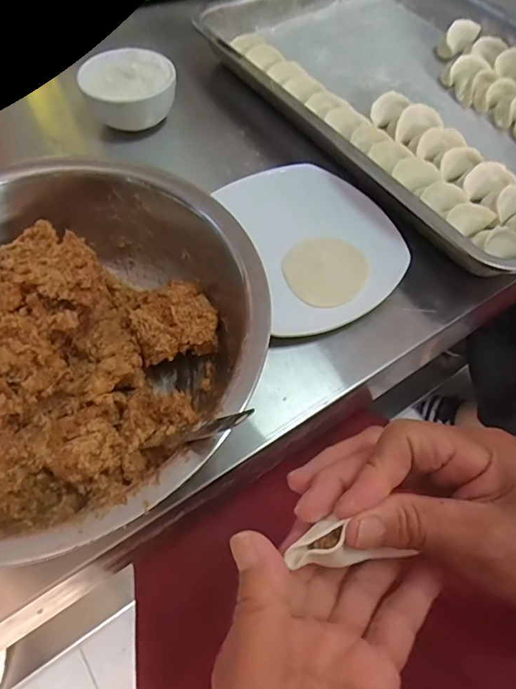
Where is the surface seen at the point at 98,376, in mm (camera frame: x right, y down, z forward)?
(-106, 21, 313)

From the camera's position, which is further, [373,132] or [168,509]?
[373,132]

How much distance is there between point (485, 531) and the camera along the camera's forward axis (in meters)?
0.197

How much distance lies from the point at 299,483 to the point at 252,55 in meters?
0.535

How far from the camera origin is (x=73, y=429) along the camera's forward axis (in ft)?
0.957

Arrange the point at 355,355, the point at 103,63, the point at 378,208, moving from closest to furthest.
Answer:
the point at 355,355, the point at 378,208, the point at 103,63

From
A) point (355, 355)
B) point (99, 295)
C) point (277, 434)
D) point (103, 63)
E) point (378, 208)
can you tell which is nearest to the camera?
point (99, 295)

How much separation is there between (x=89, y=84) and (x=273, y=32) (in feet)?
0.924

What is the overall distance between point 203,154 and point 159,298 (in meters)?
0.246

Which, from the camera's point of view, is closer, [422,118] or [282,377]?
[282,377]

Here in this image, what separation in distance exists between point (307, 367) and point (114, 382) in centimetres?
14.6

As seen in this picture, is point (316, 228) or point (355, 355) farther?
point (316, 228)

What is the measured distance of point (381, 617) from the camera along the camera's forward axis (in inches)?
8.60

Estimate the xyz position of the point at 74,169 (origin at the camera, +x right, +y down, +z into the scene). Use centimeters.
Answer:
(-14.2, -13.5, 36.5)

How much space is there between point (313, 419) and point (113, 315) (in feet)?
0.563

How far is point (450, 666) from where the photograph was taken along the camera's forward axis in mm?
261

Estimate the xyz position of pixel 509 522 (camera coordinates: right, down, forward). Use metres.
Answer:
(0.105, 0.074, 0.197)

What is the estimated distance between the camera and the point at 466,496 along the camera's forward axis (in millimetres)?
209

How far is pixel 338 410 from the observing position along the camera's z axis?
0.375 m

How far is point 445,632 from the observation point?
269 millimetres

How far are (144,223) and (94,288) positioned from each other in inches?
4.03

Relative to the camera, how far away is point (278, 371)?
362 millimetres

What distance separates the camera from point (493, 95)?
1.813ft
